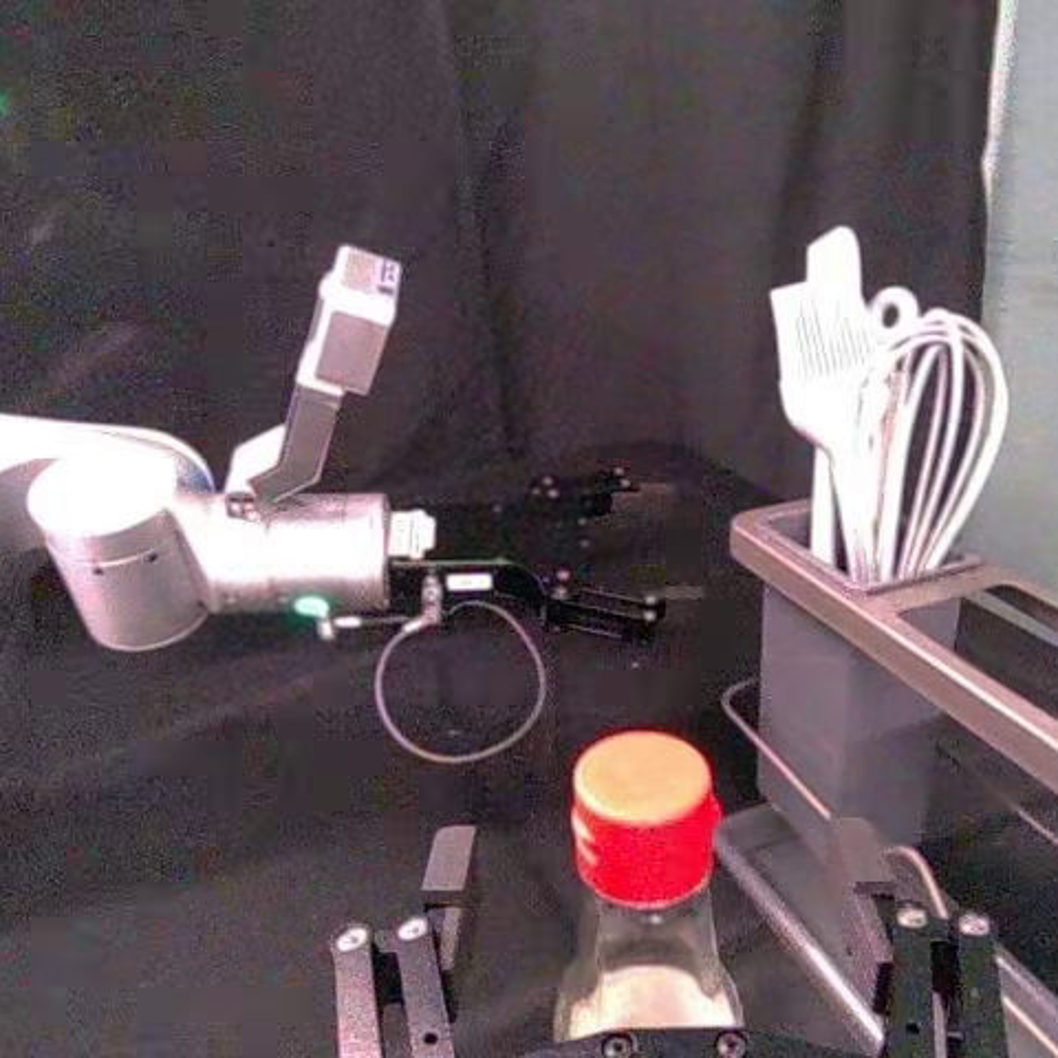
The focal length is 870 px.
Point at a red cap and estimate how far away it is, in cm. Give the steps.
Pixel: (646, 814)
Opposite edges: (645, 732), (645, 904)
Span in the image = 904 - 732 = 172 px
Actual span ≈ 3.5 cm
Depth = focal length · actual span / span in the image = 870 · 3.5 / 172 = 17.7 cm
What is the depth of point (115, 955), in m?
0.347
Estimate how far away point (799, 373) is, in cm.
28.4
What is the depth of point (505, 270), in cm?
79.8
